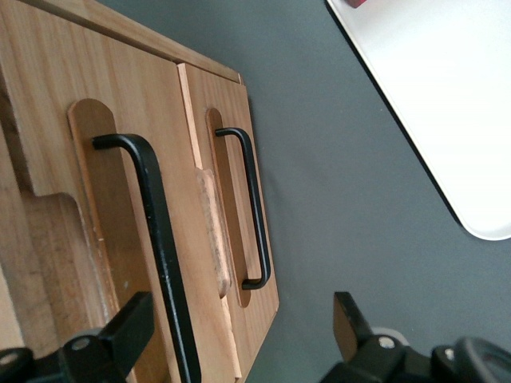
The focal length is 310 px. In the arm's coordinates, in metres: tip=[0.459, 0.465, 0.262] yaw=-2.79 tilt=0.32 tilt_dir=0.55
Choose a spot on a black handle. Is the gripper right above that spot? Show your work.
Black handle: pixel (249, 283)
Spot straight below the gripper: (317, 192)
Error right in the image: about -0.051 m
Error up in the image: about -0.074 m
Image right, in the arm's axes = (cos(yaw), sin(yaw)) = (cos(-2.79), sin(-2.79)) = (-0.939, -0.344)
Image up, in the arm's axes = (-sin(yaw), cos(yaw)) = (0.344, -0.939)
Move = error right * image right + error up * image up = -0.051 * (-0.939, -0.344) + (-0.074) * (0.344, -0.939) = (0.022, 0.087) m
Target = tip + move = (0.459, 0.465) + (0.022, 0.087) = (0.481, 0.552) m
Distance to move = sqrt(0.022^2 + 0.087^2) = 0.090 m
Lined up (within 0.02 m)? 0.090 >= 0.02, so no
